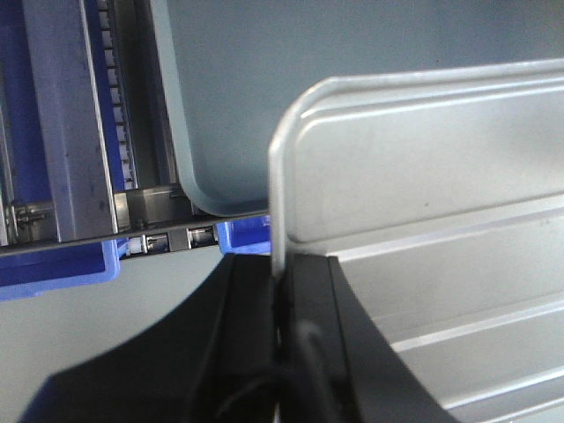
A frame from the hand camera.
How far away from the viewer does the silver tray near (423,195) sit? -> About 14.9 centimeters.
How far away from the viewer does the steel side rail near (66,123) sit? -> About 27.9 centimeters.
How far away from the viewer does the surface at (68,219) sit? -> About 27.9 centimeters.
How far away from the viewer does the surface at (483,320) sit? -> About 17.2 centimeters.
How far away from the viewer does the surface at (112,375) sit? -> About 6.2 centimeters.
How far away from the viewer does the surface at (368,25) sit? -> About 33.6 centimeters.
